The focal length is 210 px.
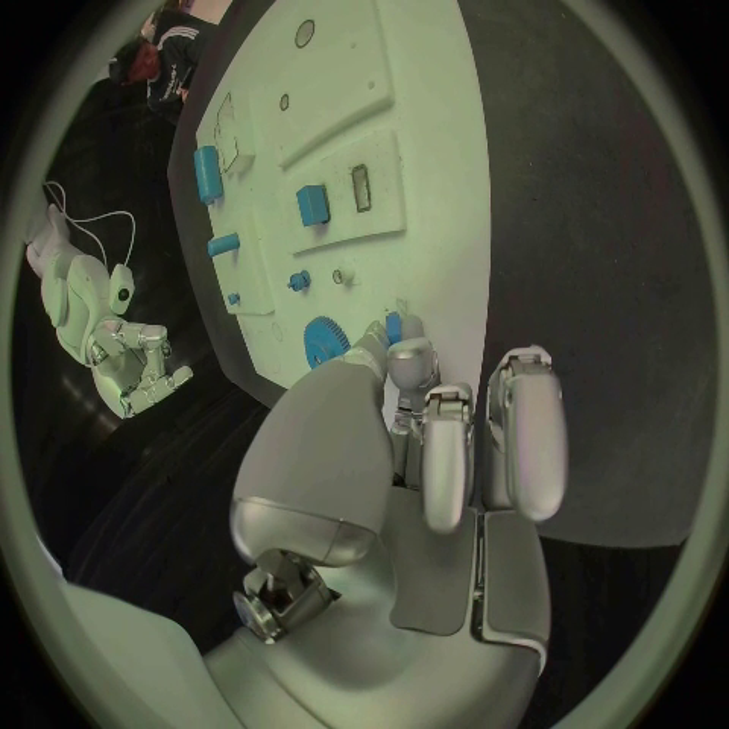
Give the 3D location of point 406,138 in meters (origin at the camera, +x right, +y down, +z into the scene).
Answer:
(0.023, -0.108, 0.093)

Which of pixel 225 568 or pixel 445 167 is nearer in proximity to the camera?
pixel 445 167

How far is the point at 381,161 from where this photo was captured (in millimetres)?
102

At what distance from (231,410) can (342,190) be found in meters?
0.905

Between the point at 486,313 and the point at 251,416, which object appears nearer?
the point at 486,313

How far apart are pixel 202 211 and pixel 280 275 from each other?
0.259 m

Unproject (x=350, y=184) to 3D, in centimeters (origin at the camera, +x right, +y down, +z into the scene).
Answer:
(-1.2, -9.7, 11.7)

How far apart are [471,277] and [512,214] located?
0.039 metres

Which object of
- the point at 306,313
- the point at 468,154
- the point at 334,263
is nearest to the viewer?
the point at 468,154

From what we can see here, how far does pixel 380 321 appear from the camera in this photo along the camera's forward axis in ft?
0.526

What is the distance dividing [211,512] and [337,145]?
70.9 centimetres

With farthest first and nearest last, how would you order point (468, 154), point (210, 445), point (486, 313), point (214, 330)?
point (210, 445) → point (214, 330) → point (486, 313) → point (468, 154)

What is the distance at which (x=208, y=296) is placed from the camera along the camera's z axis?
1.309ft

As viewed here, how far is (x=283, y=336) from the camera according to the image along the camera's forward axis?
0.832 feet

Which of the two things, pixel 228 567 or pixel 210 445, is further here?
pixel 210 445

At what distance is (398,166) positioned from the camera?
10.1 cm

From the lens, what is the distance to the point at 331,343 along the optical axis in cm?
18.5

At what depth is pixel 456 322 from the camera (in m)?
0.128

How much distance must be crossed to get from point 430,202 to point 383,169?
0.033 m

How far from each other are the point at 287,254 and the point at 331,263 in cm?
5.9

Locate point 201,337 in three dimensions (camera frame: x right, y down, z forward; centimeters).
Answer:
(-92.1, -12.3, 91.6)

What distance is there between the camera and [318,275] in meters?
0.177

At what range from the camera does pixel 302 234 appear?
158mm
